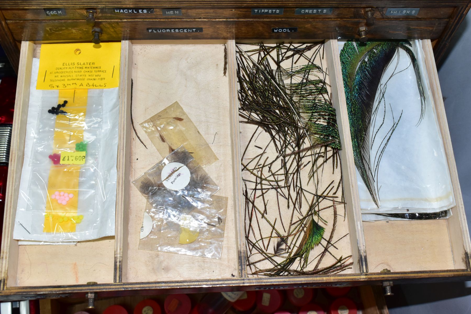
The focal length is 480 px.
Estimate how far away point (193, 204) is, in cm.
41.0
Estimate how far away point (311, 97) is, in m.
0.437
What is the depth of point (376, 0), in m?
0.399
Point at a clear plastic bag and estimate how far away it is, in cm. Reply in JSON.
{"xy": [68, 182], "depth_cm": 40.2}
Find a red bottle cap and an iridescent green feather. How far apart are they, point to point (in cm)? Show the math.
Red bottle cap: pixel (299, 296), depth ≈ 46.9 cm
Iridescent green feather: pixel (365, 91), depth ≈ 43.0 cm
Difference across the image ≈ 20.2 cm
Depth difference = 46.9 - 43.0 = 3.9 cm
Straight-line distance = √(difference across the image² + depth difference²) = √(20.2² + 3.9²) = 20.6 cm
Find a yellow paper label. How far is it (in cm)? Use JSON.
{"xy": [79, 66], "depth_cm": 42.4}
